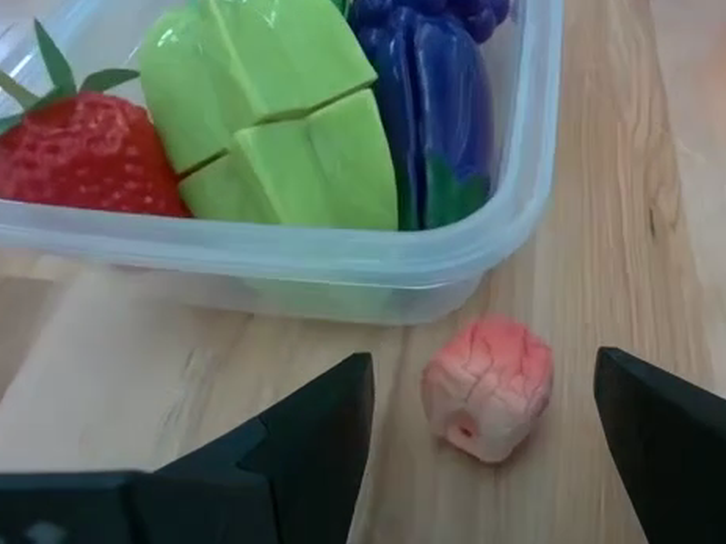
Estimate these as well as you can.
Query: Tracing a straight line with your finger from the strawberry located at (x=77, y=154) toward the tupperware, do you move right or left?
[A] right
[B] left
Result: [A]
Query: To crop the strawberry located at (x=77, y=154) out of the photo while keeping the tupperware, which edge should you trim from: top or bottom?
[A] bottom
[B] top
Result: [B]
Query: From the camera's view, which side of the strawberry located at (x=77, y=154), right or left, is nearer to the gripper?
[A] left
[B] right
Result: [B]
